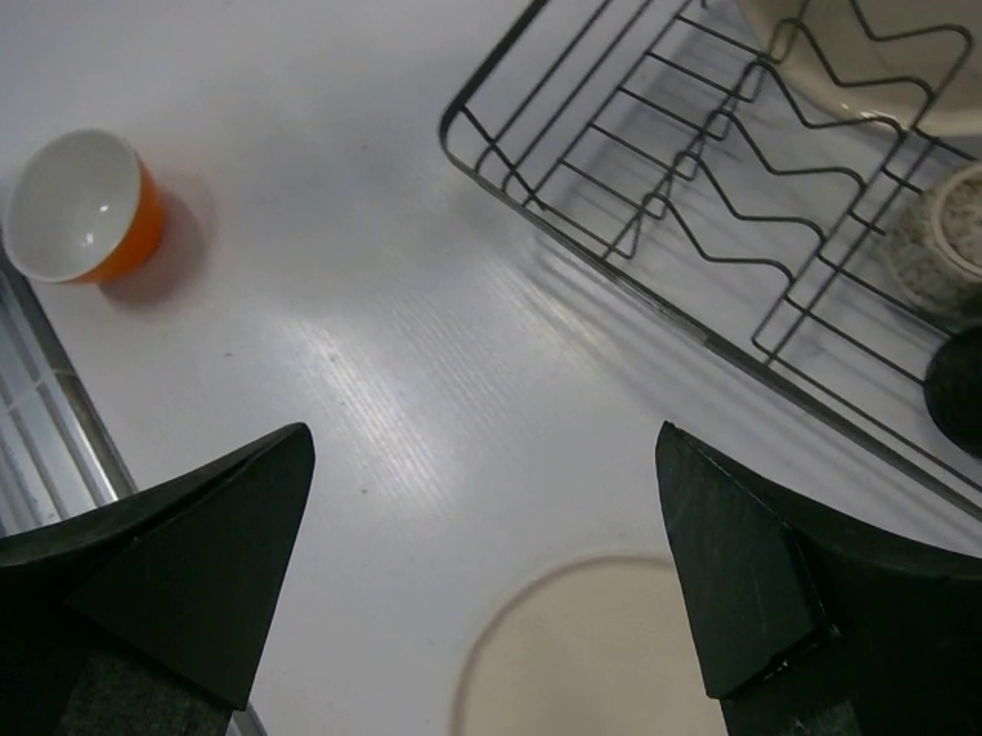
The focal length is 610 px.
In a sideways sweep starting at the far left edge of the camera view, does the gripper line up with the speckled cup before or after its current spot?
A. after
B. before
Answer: A. after
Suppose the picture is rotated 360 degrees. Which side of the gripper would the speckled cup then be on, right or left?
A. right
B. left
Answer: A. right
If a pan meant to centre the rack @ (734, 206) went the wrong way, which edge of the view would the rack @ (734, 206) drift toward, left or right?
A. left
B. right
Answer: B. right
